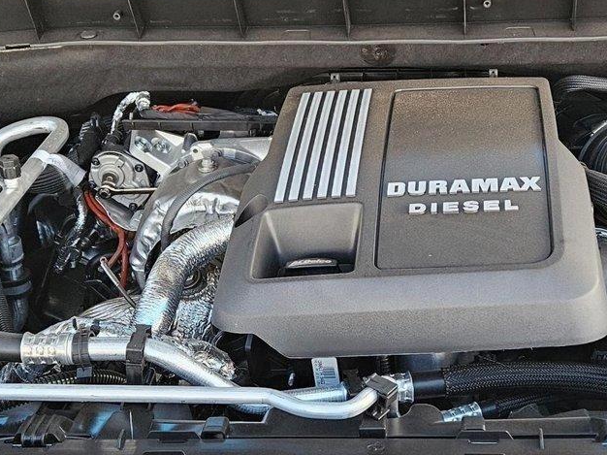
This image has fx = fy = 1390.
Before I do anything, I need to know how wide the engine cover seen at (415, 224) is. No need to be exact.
0.41 metres.

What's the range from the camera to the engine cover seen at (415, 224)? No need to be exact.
1.55 metres.

